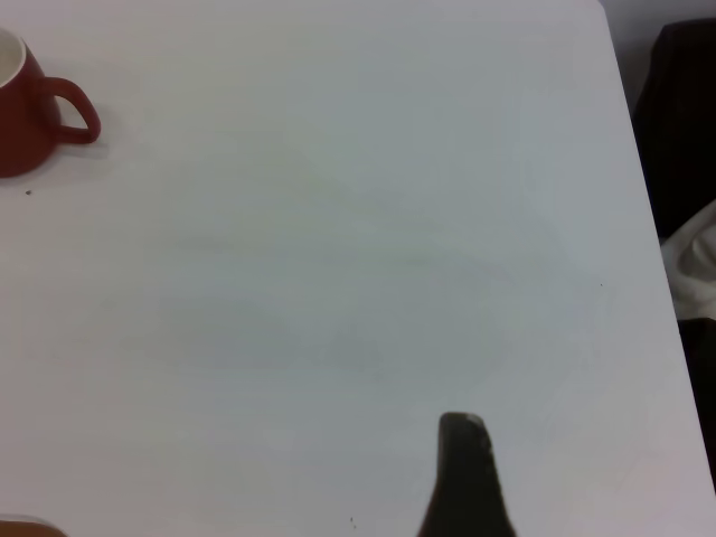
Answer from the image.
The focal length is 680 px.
I'd like the distance from the camera to the point at (185, 41). Give it in inches. Roughly is fine.
Approx. 26 in
please estimate depth for the red cup at (29, 118)
Give it in inches. Roughly is fine.
Approx. 21 in
please estimate depth for the point at (621, 491)
Give it in inches. Roughly is fine.
Approx. 19 in
